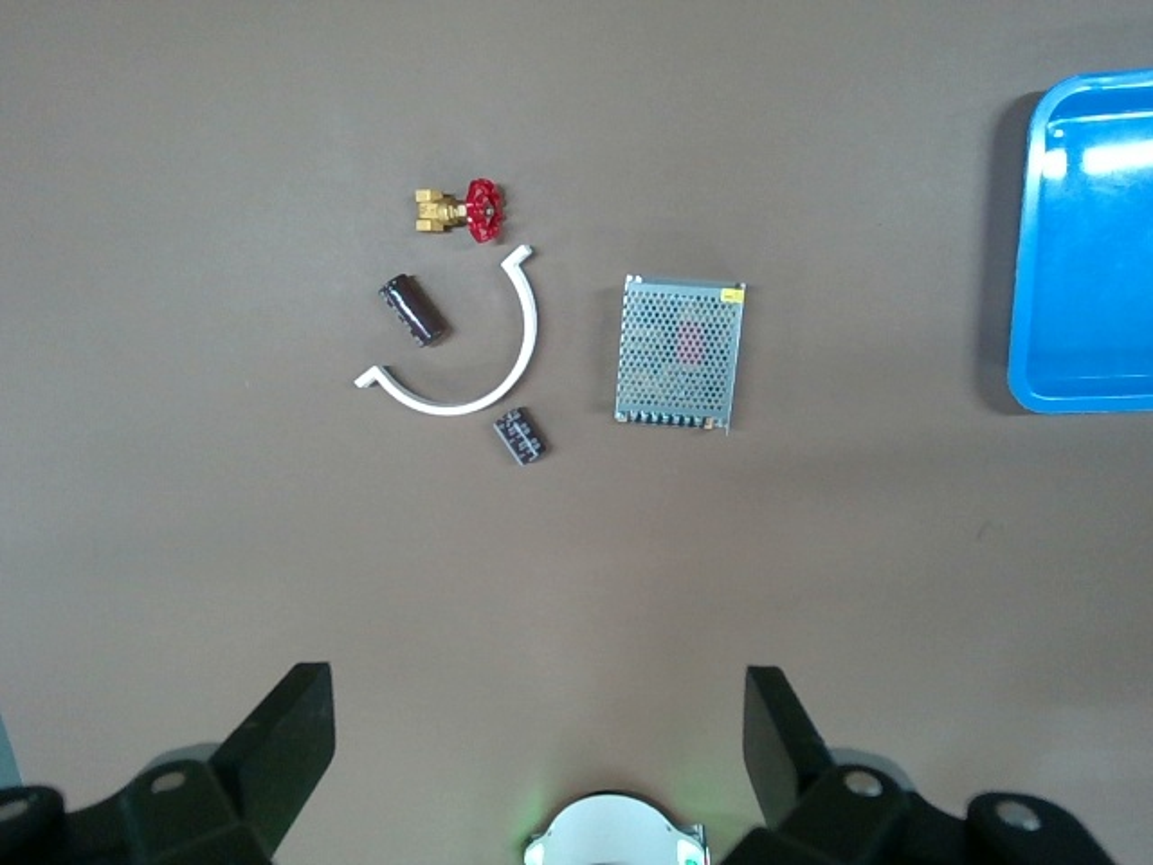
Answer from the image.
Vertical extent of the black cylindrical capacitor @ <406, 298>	2.4 centimetres
